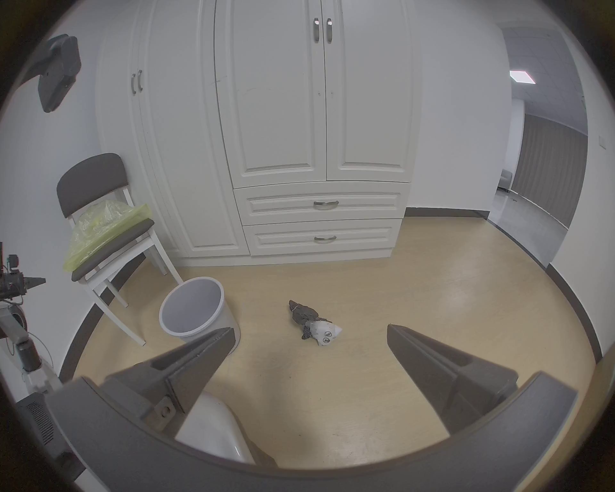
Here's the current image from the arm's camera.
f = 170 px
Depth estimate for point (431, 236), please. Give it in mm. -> about 1100 mm
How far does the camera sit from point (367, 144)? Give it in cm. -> about 57.0 cm
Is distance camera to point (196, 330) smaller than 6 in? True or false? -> false
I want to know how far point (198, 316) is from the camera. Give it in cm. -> about 55.6 cm
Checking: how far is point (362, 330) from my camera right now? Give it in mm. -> about 585 mm
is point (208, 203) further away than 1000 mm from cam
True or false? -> false
